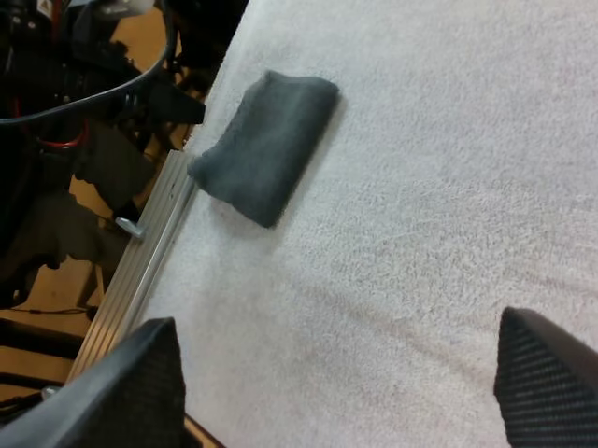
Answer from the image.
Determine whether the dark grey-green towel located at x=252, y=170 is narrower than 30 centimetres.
Yes.

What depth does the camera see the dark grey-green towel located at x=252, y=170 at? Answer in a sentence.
In camera coordinates, the dark grey-green towel located at x=252, y=170 has a depth of 56 centimetres.

